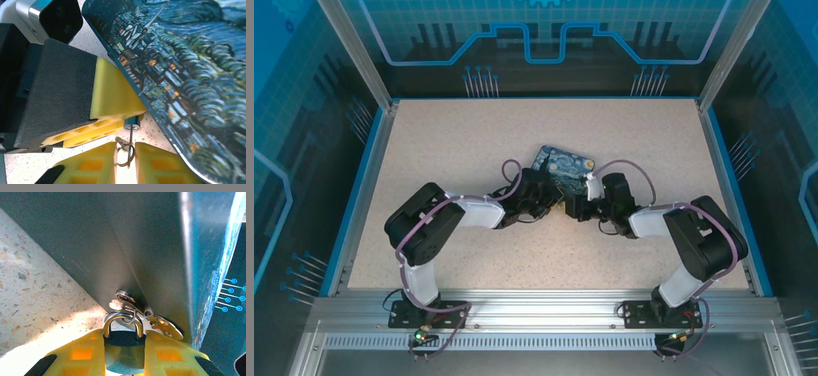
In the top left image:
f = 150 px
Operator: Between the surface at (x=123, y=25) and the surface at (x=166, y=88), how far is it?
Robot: Somewhere around 53 mm.
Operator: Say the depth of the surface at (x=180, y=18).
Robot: Its depth is about 67 mm.
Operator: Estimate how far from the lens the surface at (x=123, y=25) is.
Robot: 91 mm from the camera.
